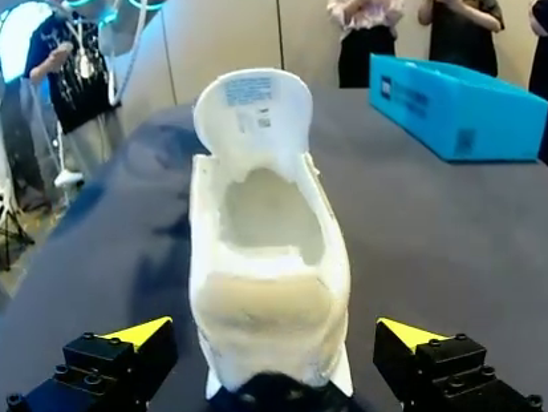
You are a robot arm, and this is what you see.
Query: Any idea how far the spot at (169, 75) is from the spot at (417, 297)? Give it in cm. Just the number.
Result: 207.5
Query: Looking from the camera, how much further away is the spot at (117, 233) than the spot at (275, 303)? Give it in cm. Just the number.
Result: 22.3
Query: So how much further back is the spot at (438, 238) than the spot at (417, 297), then? Give it in cm. Just the number.
Result: 5.5
Query: Guess how far the spot at (336, 28) is from the lens. Give it in cm. Just the number.
Result: 154.7
Query: How far is it from the spot at (438, 238) over to the spot at (336, 28)? Give it in cm. Just the number.
Result: 178.0
